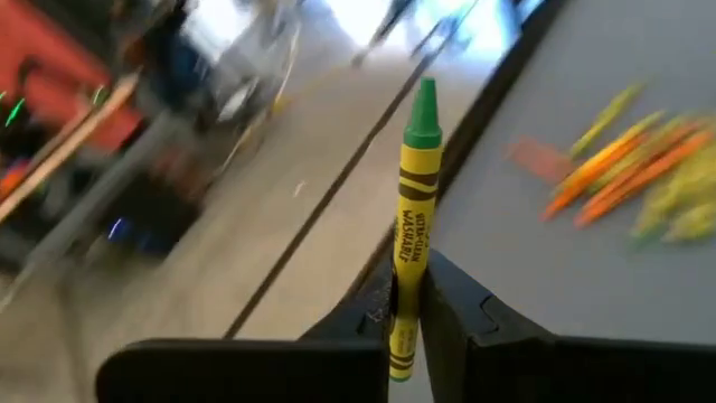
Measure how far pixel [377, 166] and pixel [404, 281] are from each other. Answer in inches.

68.1

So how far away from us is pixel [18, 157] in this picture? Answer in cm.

237.8

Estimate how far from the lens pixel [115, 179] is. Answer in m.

2.354

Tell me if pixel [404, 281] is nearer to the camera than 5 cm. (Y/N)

N.

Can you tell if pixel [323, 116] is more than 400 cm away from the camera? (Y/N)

N.

